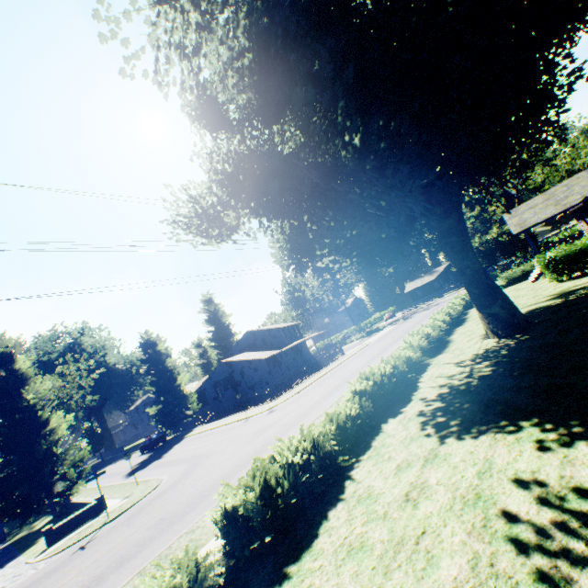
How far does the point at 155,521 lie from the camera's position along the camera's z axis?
1207cm

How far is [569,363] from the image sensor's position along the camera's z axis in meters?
8.75

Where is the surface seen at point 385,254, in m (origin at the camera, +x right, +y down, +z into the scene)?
(3.92, -1.67, 12.61)

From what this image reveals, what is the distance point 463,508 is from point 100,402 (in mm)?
73722

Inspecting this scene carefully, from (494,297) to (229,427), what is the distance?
23.3 m

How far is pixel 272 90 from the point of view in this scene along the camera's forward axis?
9.57m

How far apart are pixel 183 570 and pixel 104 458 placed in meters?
77.7

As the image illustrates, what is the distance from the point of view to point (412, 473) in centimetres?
708

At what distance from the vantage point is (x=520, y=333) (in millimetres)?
13727

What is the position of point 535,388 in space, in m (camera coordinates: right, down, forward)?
(6.79, 2.65, 8.27)

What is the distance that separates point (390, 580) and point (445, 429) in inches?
186

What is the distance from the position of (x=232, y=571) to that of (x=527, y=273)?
35.6 metres

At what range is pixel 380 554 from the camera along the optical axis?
17.0 ft

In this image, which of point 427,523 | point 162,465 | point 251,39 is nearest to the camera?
point 427,523

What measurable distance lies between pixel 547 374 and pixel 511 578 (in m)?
6.88

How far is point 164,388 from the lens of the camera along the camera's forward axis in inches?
1672

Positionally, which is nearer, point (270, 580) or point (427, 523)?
point (427, 523)

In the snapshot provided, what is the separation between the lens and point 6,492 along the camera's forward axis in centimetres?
2181

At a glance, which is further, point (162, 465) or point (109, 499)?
point (162, 465)

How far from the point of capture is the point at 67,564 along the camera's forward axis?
11938mm

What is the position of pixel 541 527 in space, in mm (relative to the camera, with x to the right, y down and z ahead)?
(3635, 3433, 4316)

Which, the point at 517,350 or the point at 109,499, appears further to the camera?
the point at 109,499

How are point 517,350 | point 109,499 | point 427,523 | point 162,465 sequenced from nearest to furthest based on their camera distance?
point 427,523 → point 517,350 → point 109,499 → point 162,465
